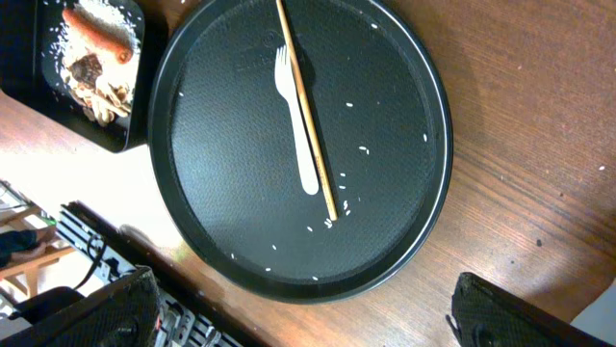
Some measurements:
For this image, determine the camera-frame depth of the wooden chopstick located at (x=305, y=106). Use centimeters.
33.3 centimeters

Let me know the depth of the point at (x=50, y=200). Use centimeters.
53.8 centimeters

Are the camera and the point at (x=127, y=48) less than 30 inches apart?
yes

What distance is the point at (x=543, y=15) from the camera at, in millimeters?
254 millimeters

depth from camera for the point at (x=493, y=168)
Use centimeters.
28.7 centimeters

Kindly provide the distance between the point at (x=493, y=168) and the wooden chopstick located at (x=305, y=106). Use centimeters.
19.1 centimeters

